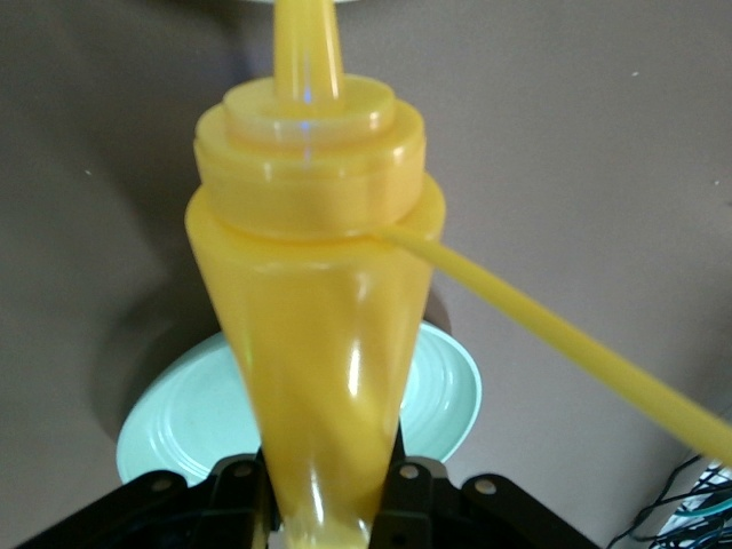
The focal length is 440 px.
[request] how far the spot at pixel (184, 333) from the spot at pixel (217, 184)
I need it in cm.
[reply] roughly 16.1 cm
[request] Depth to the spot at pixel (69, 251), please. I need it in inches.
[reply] roughly 6.9 in
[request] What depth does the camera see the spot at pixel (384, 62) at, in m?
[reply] roughly 0.164 m
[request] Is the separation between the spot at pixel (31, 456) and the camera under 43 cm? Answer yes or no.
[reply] yes
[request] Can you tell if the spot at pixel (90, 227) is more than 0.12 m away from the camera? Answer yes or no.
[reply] yes
